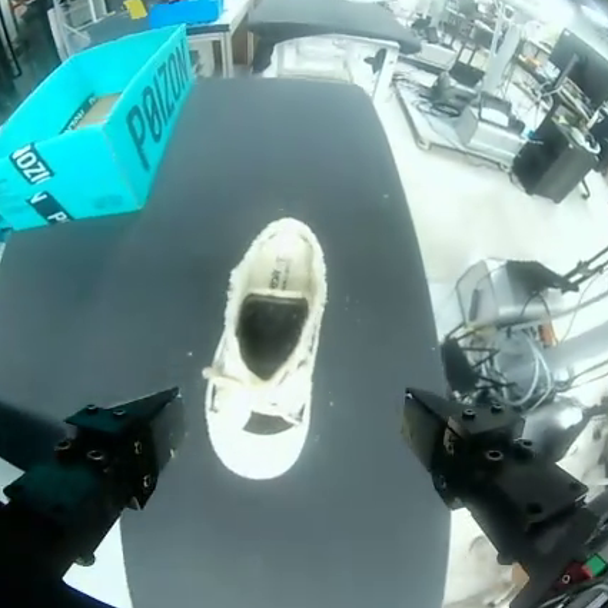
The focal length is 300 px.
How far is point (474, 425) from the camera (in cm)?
6.4
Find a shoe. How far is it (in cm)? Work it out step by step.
Location: (265, 342)
Edge pixels: (219, 342), (315, 354)
Size in the image = sqrt((315 - 219)^2 + (354 - 342)^2) = 97 px
True size: about 7.6 cm
Depth = focal length * true size / size in the image = 300 * 7.6 / 97 = 23.5 cm
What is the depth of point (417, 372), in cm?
31.1
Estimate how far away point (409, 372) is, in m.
0.31
